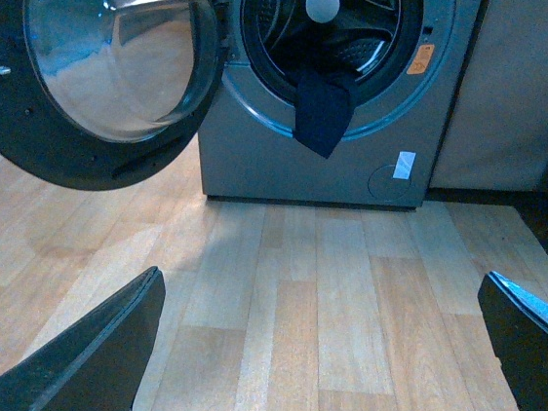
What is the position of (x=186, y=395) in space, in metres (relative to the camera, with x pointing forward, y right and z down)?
(0.643, -0.145, 0.317)

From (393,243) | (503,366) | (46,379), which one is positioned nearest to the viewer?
(46,379)

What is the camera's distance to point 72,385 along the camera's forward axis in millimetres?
66

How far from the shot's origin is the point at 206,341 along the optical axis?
0.739m

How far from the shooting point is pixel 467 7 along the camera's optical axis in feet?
2.638

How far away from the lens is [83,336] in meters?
0.075

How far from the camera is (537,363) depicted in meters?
0.080

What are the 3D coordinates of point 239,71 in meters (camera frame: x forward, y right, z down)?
(0.910, -0.080, -0.312)

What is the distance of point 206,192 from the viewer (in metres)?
1.125

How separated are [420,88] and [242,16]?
440 millimetres

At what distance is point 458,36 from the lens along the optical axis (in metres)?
0.836

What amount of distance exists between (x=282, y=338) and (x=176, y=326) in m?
0.208

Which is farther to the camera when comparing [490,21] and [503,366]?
[490,21]

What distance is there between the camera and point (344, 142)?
100.3cm

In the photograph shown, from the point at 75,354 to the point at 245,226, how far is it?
0.971m

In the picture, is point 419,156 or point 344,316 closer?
point 344,316

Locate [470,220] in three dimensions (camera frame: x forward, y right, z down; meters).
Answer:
(1.099, 0.564, 0.043)

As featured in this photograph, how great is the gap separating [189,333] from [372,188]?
2.050ft

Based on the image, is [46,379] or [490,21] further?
[490,21]

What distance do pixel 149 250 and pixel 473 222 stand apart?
88.4 centimetres

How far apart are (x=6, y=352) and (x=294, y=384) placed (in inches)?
20.69

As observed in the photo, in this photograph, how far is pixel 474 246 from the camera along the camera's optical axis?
100.4cm

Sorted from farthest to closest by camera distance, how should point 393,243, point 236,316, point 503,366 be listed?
1. point 393,243
2. point 236,316
3. point 503,366
